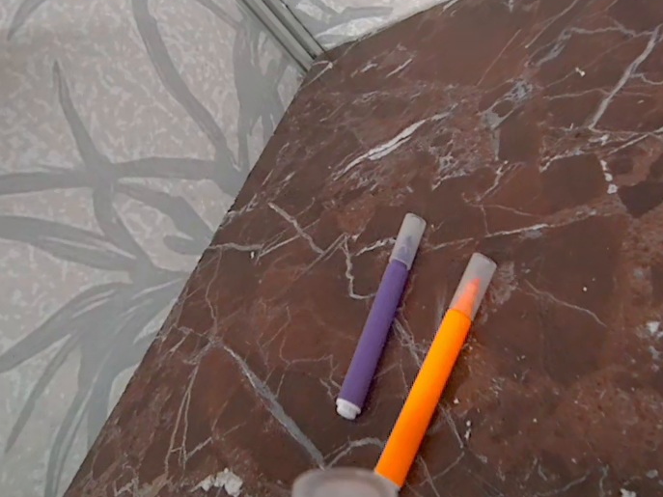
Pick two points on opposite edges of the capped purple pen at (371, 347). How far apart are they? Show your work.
Real size ≈ 13.6 cm
Opposite edges: (345, 418), (419, 217)
Apparent size = √((419 − 345)² + (418 − 217)²) = 214 px
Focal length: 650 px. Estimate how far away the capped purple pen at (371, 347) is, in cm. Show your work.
Distance = focal length × real size ÷ apparent size = 650 × 13.6 ÷ 214 = 41.3 cm
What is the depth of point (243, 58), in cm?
82.0
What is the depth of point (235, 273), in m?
0.609
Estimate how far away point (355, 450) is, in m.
0.377
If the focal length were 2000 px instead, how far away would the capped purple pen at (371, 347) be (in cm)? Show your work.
Distance = focal length × real size ÷ apparent size = 2000 × 13.6 ÷ 214 = 127.1 cm
